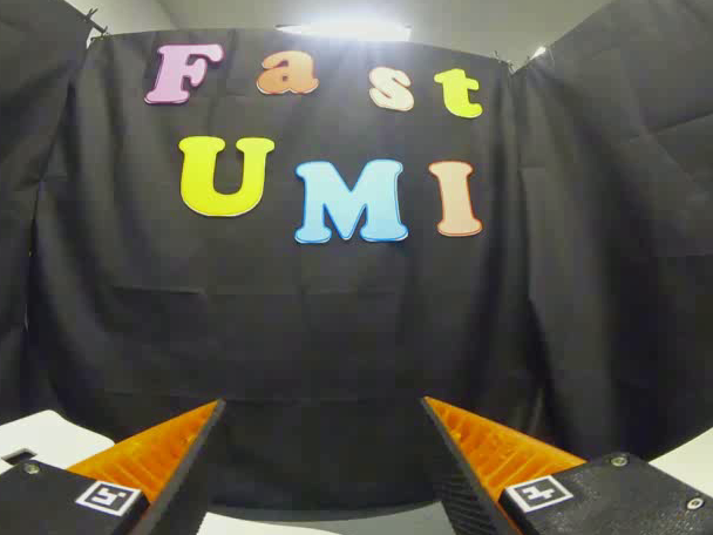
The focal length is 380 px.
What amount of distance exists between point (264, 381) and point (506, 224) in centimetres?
102.0

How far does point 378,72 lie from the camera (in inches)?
54.40

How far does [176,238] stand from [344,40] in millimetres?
1171

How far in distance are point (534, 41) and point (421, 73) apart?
2.197 meters

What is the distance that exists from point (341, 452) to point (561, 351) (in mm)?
780

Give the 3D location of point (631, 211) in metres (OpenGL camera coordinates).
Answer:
(0.769, 0.161, -0.862)

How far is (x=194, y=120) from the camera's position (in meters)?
1.216

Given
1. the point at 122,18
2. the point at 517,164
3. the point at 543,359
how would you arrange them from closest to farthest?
1. the point at 543,359
2. the point at 517,164
3. the point at 122,18

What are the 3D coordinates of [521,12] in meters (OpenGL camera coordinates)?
(1.388, 2.307, -2.221)

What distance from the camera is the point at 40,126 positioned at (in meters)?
0.933

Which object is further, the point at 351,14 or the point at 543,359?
the point at 351,14

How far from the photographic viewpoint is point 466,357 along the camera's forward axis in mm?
1260

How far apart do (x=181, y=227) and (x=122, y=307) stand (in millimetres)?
361

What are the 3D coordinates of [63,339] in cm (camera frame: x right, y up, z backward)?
(-93.0, -28.7, -95.7)

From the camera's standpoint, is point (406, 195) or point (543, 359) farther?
point (406, 195)

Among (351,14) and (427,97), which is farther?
(351,14)

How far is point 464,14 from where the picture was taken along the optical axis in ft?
7.837

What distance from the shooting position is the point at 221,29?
1.280 m

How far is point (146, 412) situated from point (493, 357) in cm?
118.1

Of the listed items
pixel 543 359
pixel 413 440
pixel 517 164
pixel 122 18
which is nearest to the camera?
pixel 543 359

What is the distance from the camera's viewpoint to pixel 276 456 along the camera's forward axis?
109.5 centimetres

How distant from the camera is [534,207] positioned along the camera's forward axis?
3.999ft

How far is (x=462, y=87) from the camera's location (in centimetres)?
143.7
